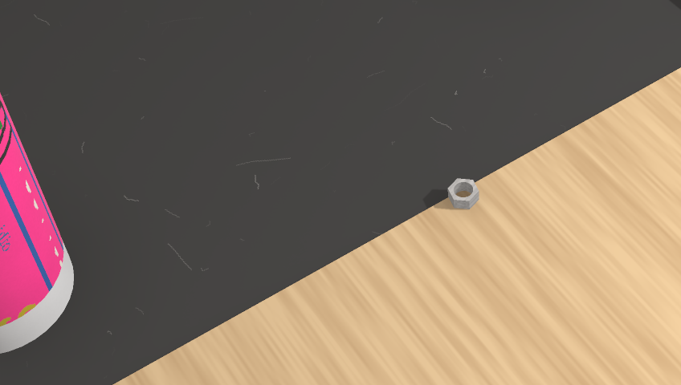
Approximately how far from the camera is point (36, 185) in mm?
448

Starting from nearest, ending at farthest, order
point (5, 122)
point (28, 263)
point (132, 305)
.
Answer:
point (5, 122) → point (28, 263) → point (132, 305)

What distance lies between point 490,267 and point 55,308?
0.490ft

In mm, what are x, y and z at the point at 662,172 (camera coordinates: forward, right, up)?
(489, 114, 7)

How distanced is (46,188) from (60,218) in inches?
0.65

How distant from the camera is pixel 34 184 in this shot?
1.462 feet

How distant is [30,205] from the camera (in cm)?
44.0

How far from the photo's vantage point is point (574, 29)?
0.538 m

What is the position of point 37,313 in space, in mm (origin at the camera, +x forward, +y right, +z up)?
(464, -102, -41)

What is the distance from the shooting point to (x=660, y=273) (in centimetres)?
46.3

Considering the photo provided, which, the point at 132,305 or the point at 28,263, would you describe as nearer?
the point at 28,263

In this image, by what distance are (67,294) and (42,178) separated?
0.192 feet

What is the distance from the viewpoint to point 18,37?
0.564 metres

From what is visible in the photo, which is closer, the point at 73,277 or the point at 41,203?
the point at 41,203

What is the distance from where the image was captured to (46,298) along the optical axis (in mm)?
465

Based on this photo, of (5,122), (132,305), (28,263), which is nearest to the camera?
(5,122)

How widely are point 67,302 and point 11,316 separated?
27 mm

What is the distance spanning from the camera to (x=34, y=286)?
1.497 ft

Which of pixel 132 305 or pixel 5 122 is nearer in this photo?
pixel 5 122

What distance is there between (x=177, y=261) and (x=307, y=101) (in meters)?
0.085

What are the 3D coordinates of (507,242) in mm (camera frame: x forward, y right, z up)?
(476, 58, -17)

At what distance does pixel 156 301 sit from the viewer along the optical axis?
1.564 ft

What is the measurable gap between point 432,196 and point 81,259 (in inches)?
5.01
